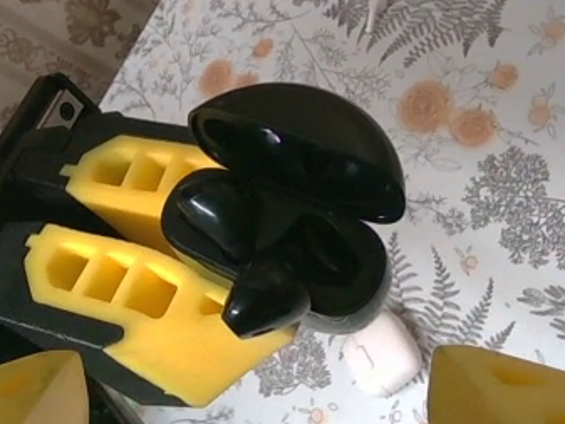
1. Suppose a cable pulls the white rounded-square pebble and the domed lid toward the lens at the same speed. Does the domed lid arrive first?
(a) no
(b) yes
b
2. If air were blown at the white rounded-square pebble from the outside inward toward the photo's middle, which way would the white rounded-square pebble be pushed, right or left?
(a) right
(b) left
b
